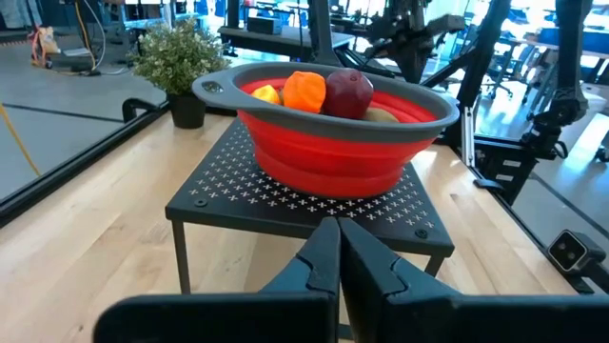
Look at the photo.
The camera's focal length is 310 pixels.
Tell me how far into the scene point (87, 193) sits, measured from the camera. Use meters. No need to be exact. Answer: 0.44 m
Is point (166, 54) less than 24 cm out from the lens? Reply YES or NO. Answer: NO
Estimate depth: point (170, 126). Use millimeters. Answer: 679 mm
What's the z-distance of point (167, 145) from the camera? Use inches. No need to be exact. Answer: 24 in
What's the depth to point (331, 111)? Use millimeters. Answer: 273 mm
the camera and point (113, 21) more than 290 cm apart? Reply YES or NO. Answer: YES
